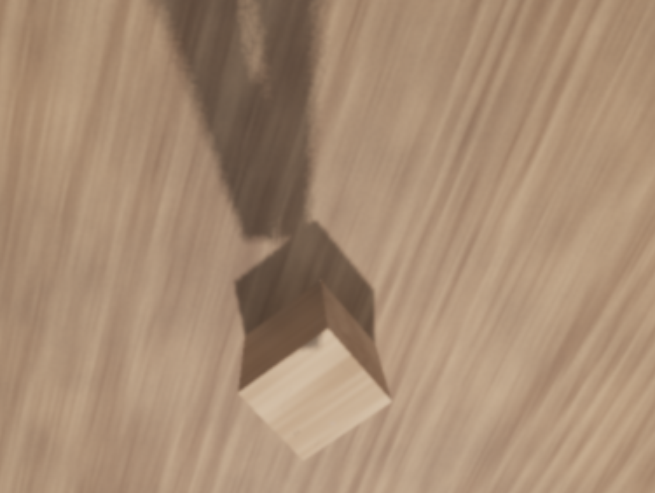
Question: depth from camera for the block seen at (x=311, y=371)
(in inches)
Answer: 6.2 in.

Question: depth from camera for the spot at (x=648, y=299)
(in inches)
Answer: 7.5 in.

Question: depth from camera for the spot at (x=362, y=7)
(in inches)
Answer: 6.3 in.

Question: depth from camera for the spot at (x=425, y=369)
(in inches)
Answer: 7.7 in.

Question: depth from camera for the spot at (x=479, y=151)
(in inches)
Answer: 6.8 in.

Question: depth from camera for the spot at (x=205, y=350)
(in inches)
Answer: 7.4 in.

